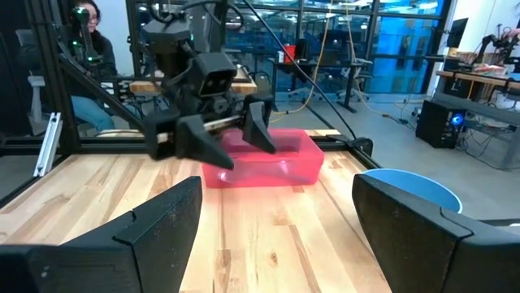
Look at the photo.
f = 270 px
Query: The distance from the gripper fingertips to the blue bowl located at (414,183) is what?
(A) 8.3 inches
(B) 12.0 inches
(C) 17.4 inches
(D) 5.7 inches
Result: C
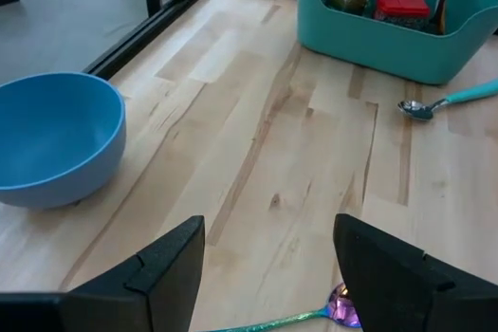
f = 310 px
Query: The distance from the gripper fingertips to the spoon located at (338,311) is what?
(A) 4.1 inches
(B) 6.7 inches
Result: B
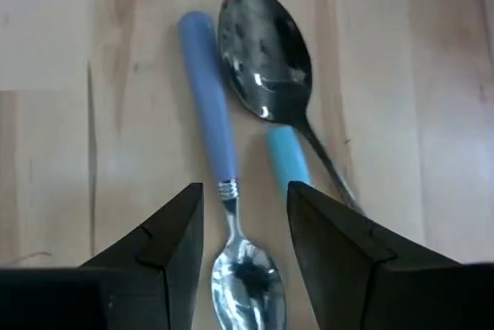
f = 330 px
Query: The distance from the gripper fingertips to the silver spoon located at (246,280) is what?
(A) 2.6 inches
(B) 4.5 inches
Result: A
